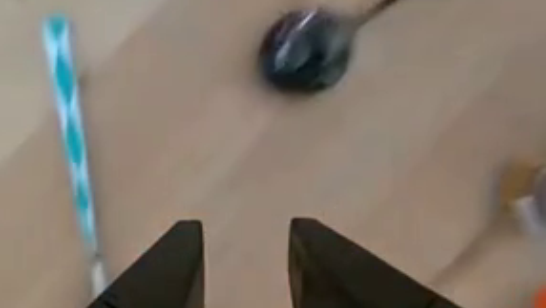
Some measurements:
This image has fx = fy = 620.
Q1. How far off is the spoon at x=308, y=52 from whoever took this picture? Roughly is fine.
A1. Its depth is about 28 centimeters.

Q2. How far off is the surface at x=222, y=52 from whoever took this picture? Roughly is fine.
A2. Its depth is about 29 centimeters.

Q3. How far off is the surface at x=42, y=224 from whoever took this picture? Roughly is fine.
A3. Its depth is about 27 centimeters.

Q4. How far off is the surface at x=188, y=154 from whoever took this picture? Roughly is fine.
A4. Its depth is about 29 centimeters.

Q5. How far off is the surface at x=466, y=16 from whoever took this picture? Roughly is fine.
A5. Its depth is about 32 centimeters.

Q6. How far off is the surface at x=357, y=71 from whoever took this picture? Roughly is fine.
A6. Its depth is about 30 centimeters.

